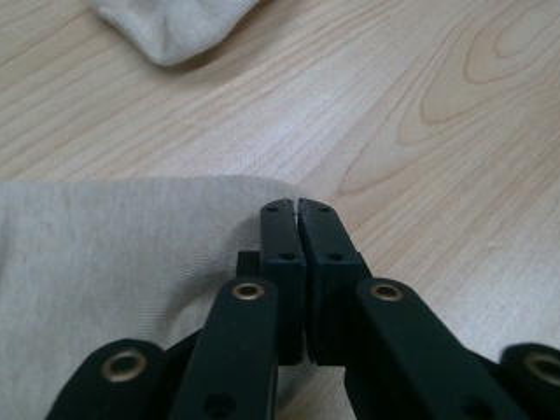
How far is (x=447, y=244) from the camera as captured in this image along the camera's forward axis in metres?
0.12

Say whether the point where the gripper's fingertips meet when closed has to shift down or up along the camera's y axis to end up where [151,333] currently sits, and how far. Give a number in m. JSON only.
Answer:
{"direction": "down", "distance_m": 0.022}

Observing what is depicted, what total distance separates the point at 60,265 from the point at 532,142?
0.528 feet

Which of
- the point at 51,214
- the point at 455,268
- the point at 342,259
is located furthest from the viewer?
the point at 455,268

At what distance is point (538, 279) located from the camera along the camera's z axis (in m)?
0.12

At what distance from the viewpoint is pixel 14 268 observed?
0.09 metres

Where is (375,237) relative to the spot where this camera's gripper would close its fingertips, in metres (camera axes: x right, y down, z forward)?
(0.027, 0.001, 0.008)

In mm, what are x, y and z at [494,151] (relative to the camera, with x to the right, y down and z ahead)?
(77, -21, 140)

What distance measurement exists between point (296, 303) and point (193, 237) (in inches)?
1.39

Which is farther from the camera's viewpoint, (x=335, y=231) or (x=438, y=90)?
(x=438, y=90)

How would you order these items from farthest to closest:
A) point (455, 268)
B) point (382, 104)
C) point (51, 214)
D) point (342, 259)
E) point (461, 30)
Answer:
1. point (461, 30)
2. point (382, 104)
3. point (455, 268)
4. point (51, 214)
5. point (342, 259)

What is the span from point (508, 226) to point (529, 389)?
0.09m

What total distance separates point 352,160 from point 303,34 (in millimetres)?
61

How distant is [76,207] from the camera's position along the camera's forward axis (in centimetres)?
9.8

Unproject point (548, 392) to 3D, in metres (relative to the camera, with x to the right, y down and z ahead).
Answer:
(0.036, 0.025, 0.054)

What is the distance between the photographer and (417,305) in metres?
0.07

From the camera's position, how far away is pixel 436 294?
11.7cm

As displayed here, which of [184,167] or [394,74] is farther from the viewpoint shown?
[394,74]

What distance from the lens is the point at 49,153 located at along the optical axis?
0.12 m

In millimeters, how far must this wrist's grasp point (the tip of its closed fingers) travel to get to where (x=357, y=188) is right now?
31

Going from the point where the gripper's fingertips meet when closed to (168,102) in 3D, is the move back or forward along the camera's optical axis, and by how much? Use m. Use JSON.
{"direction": "forward", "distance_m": 0.022}

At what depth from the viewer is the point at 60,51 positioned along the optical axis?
0.14m

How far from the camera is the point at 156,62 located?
13.6 cm

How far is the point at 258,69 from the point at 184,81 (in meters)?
0.03

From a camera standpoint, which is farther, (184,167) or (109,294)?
(184,167)

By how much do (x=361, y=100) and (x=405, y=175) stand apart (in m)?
0.03

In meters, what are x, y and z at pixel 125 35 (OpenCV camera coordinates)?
(-0.061, -0.069, 0.146)
